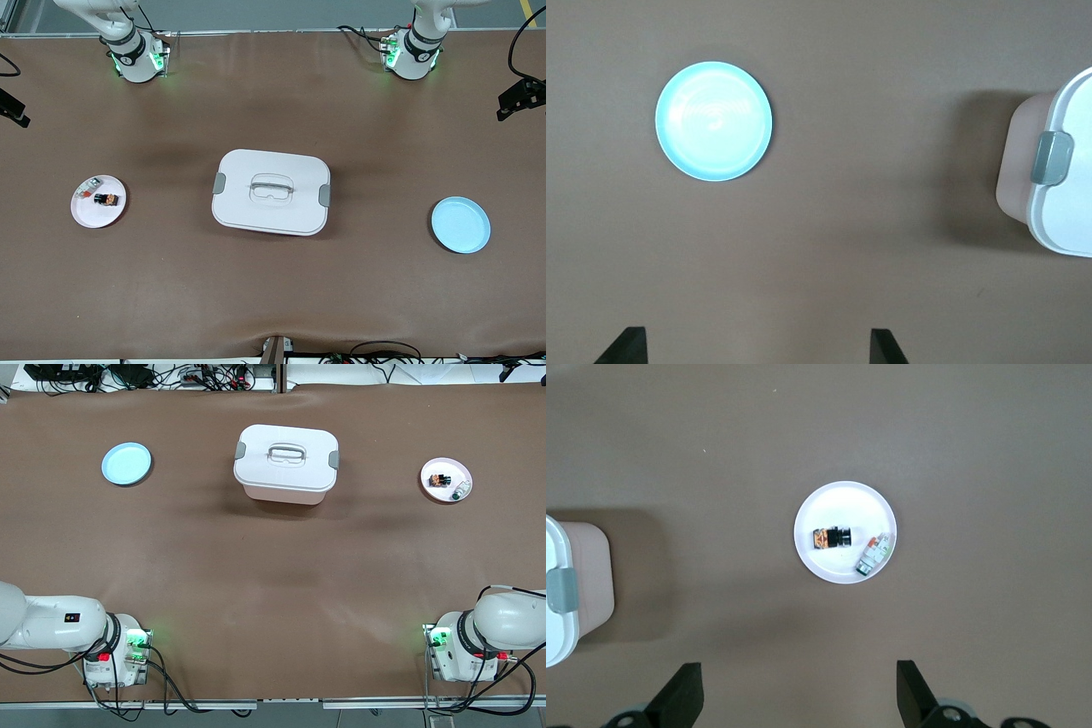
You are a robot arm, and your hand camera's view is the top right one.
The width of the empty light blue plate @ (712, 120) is 18.6 centimetres.
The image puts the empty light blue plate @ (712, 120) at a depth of 60.5 centimetres.
